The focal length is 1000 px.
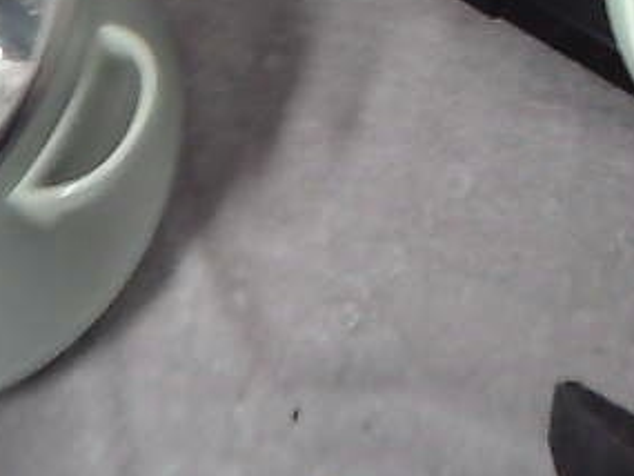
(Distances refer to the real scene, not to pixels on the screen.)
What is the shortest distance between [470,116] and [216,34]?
0.132m

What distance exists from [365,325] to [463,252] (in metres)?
0.049

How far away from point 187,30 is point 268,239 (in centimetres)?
12.5

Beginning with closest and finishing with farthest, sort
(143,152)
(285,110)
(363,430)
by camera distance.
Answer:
(143,152), (363,430), (285,110)

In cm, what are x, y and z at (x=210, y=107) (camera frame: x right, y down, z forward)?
(-5.0, -6.2, 47.3)

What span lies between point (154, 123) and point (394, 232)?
13.0cm

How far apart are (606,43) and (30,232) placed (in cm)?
24.1

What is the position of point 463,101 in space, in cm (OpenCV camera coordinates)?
(6.3, -6.0, 44.6)

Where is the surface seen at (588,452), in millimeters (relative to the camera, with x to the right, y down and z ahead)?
(29, 23, 118)

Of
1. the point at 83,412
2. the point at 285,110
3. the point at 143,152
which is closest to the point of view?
the point at 143,152

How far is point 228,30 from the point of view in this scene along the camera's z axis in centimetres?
48.8

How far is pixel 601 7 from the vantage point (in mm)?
433

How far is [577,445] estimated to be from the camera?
11.4 centimetres

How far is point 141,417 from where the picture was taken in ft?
1.376

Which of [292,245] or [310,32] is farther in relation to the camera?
[310,32]

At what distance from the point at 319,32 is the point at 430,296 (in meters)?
0.143

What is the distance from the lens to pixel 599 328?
1.304 feet

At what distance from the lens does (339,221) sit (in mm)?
436

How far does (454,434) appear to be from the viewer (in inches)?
15.37

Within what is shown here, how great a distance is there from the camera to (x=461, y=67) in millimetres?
453

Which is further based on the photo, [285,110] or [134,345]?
[285,110]

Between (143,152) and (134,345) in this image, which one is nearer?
(143,152)

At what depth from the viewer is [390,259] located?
424 mm
